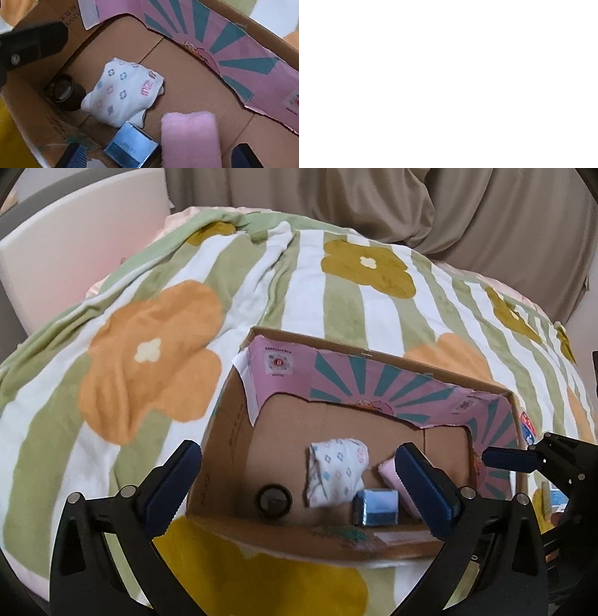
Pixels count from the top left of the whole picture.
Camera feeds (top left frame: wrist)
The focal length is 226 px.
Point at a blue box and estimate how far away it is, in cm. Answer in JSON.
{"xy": [133, 148], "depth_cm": 19.2}
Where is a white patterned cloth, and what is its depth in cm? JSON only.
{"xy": [123, 95], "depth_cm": 20.6}
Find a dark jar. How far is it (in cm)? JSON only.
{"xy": [63, 91], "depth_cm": 23.5}
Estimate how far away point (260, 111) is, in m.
0.201
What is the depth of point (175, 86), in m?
0.240
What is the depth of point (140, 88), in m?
0.209
